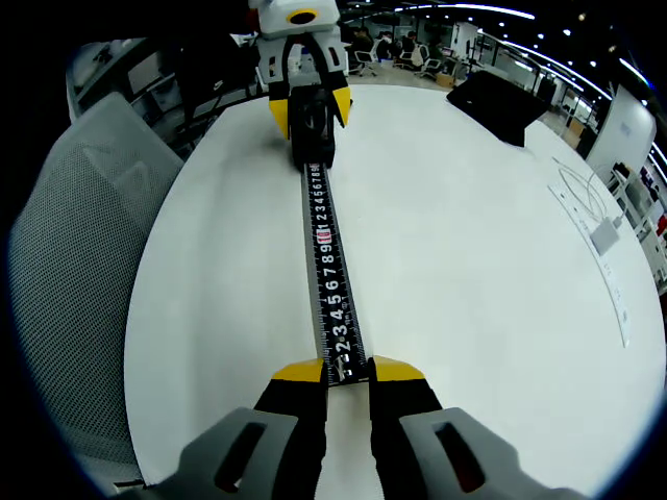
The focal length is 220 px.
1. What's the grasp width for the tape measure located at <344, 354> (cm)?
2.7
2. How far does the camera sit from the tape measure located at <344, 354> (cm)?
11.7
